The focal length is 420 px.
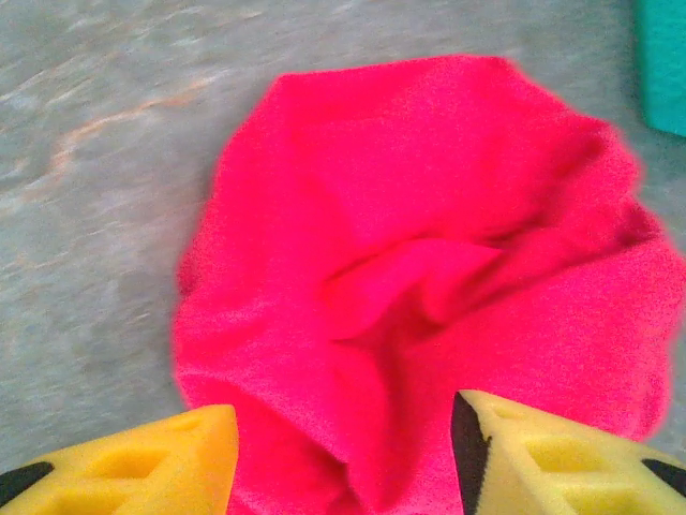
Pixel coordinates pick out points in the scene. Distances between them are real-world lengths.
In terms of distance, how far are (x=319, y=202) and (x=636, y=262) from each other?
155mm

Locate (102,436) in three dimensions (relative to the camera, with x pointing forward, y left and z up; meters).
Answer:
(0.191, 0.108, -0.081)

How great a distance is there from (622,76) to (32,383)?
0.495 meters

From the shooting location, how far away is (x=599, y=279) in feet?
0.651

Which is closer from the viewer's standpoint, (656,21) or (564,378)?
(564,378)

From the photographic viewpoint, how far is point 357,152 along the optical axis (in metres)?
0.218

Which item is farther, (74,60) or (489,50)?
(489,50)

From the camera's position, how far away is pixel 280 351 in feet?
0.615

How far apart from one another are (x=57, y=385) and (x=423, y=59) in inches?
10.59

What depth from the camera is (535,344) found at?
0.625 feet

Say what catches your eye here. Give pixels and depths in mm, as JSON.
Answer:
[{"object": "basket", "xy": [665, 64], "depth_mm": 365}]

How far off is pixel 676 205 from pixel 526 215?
281 mm

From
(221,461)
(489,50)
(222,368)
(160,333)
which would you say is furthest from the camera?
(489,50)

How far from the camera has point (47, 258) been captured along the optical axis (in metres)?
0.187

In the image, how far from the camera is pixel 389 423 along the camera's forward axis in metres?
0.210

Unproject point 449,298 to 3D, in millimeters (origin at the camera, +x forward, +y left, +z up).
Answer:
(221, -59, -21)

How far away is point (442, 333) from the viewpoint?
0.211m

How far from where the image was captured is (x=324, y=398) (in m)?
0.196
